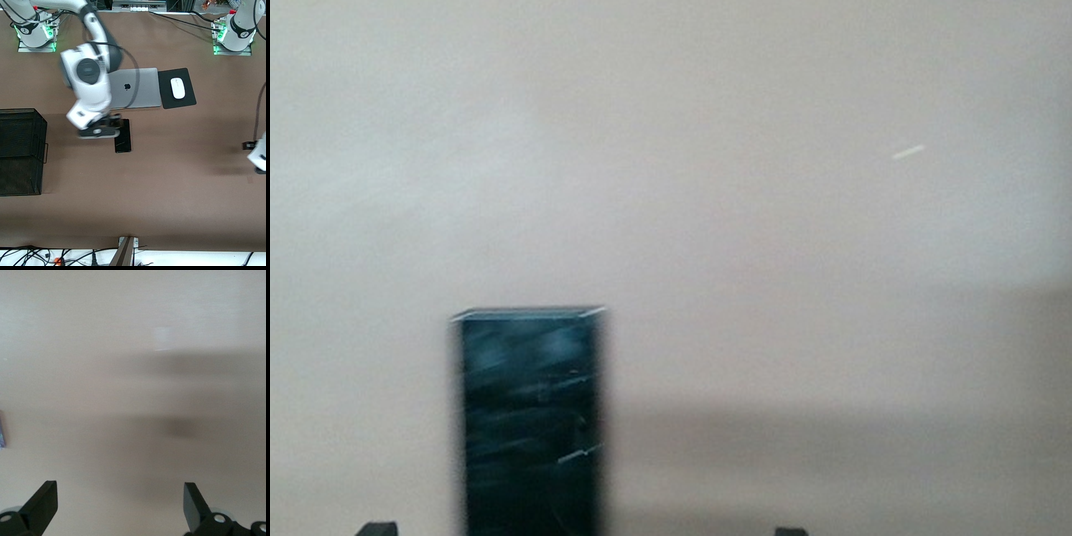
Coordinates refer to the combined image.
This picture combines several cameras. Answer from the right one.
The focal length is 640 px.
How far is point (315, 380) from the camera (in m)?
0.321
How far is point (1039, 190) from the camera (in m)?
0.329
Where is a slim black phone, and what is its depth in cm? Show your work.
Pixel: (532, 475)
Edge pixels: (463, 470), (600, 466)
Span in pixels = sqrt((600 - 463)**2 + (470 - 466)**2) = 137 px
Real span ~ 6.9 cm
Distance from the camera = focal length * real span / span in pixels = 640 * 6.9 / 137 = 32.2 cm
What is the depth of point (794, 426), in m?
0.328
